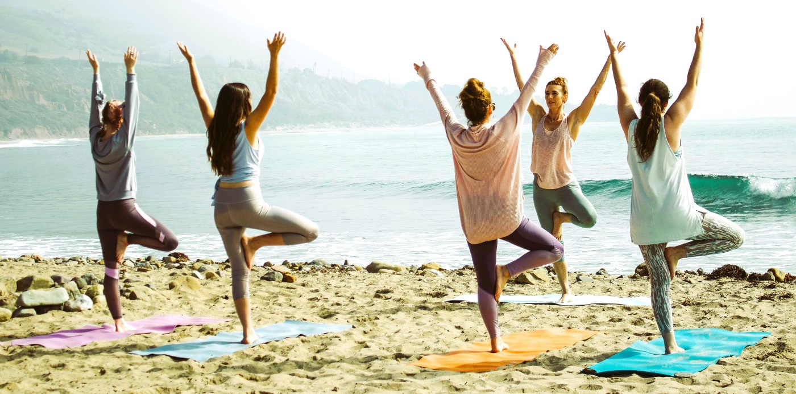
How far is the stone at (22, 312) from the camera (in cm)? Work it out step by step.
Edge pixels: (11, 314), (36, 313)
True size ≈ 22.2 cm
Size in the image = √((36 - 11)² + (314 - 313)²) = 25 px
Focal length ≈ 660 px
Depth = focal length · true size / size in the image = 660 · 22.2 / 25 = 586.1 cm
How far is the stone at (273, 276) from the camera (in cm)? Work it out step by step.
Edge pixels: (260, 276), (282, 279)
True size ≈ 26.9 cm
Size in the image = √((282 - 260)² + (279 - 276)²) = 22 px
Depth = focal length · true size / size in the image = 660 · 26.9 / 22 = 807.0 cm
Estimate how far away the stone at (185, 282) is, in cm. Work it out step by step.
Edge pixels: (169, 283), (200, 284)
True size ≈ 35.1 cm
Size in the image = √((200 - 169)² + (284 - 283)²) = 31 px
Depth = focal length · true size / size in the image = 660 · 35.1 / 31 = 747.3 cm
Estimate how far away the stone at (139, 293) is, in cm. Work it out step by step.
Edge pixels: (128, 288), (151, 291)
True size ≈ 24.2 cm
Size in the image = √((151 - 128)² + (291 - 288)²) = 23 px
Depth = focal length · true size / size in the image = 660 · 24.2 / 23 = 694.4 cm
